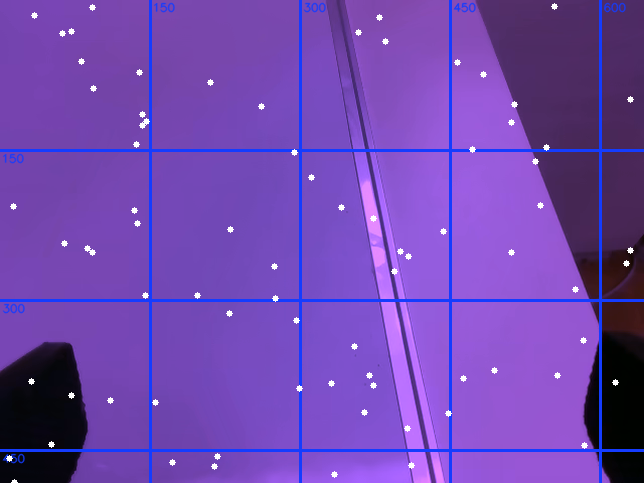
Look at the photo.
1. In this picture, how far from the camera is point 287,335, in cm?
38.7 cm
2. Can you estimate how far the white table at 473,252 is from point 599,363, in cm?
32.5 cm
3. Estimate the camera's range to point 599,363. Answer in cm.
11.9 cm
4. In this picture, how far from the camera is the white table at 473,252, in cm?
43.9 cm
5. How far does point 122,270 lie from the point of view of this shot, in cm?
40.5 cm
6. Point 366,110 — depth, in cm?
51.6 cm
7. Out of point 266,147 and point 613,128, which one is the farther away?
Point 613,128
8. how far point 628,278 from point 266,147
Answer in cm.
146.8 cm
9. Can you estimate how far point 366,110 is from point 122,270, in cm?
24.0 cm
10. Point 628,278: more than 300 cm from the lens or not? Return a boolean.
False
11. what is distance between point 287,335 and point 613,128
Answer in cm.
92.4 cm
